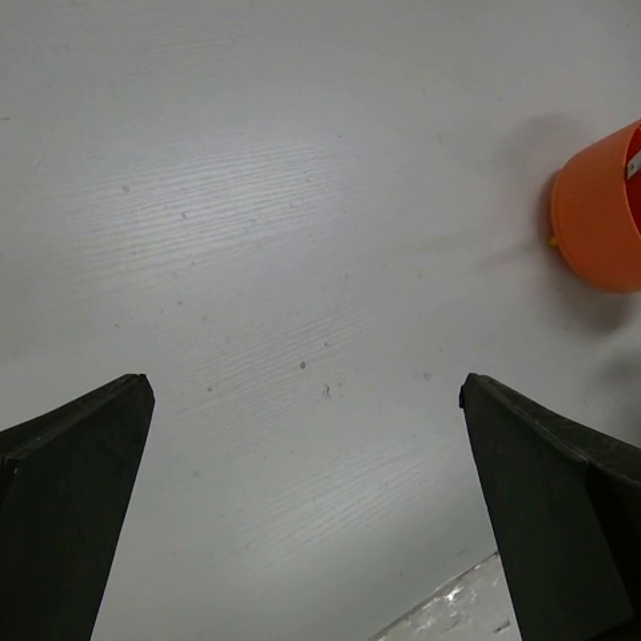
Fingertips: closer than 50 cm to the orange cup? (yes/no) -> Yes
